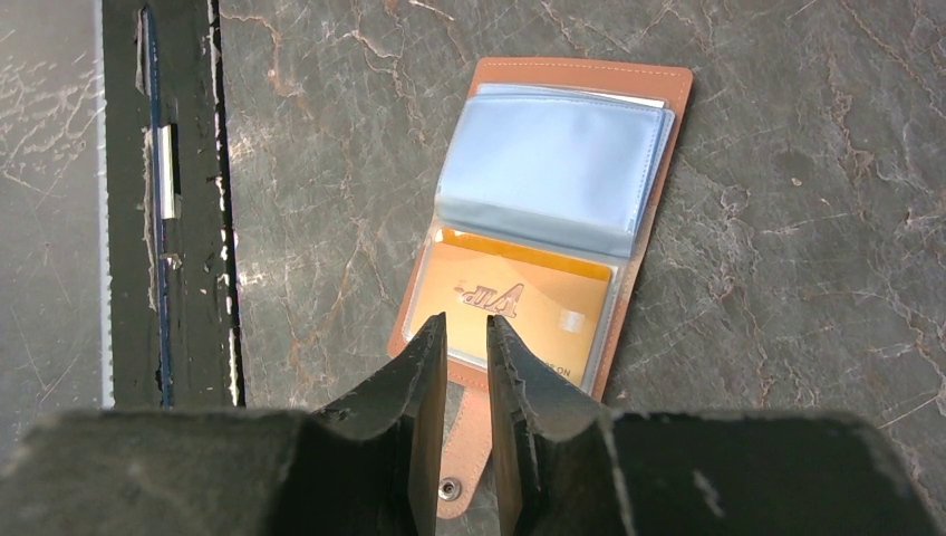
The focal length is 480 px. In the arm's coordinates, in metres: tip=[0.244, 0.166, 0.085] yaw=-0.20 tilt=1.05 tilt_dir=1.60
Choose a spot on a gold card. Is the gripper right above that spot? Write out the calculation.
Gold card: at (488, 276)
Where the gripper would land: (531, 325)
Gap right in the picture ~ -0.017 m
Gap up in the picture ~ 0.023 m
Picture right, in the arm's axes = (cos(yaw), sin(yaw)) = (cos(-0.20), sin(-0.20)) = (0.980, -0.199)
Picture up, in the arm's axes = (-sin(yaw), cos(yaw)) = (0.199, 0.980)
Move = gap right * picture right + gap up * picture up = -0.017 * (0.980, -0.199) + 0.023 * (0.199, 0.980) = (-0.012, 0.026) m
Target = tip + move = (0.244, 0.166) + (-0.012, 0.026) = (0.232, 0.192) m
Distance to move = sqrt((-0.012)**2 + 0.026**2) = 0.029 m
Lined up (within 0.02 m)? 0.029 >= 0.02, so no
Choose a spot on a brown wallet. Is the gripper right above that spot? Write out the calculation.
Brown wallet: at (658, 83)
Where the gripper would land: (531, 325)
Gap right in the picture ~ 0.059 m
Gap up in the picture ~ 0.102 m
Picture right, in the arm's axes = (cos(yaw), sin(yaw)) = (cos(-0.20), sin(-0.20)) = (0.980, -0.199)
Picture up, in the arm's axes = (-sin(yaw), cos(yaw)) = (0.199, 0.980)
Move = gap right * picture right + gap up * picture up = 0.059 * (0.980, -0.199) + 0.102 * (0.199, 0.980) = (0.078, 0.088) m
Target = tip + move = (0.244, 0.166) + (0.078, 0.088) = (0.322, 0.254) m
Distance to move = sqrt(0.078**2 + 0.088**2) = 0.118 m
Lined up (within 0.02 m)? 0.118 >= 0.02, so no
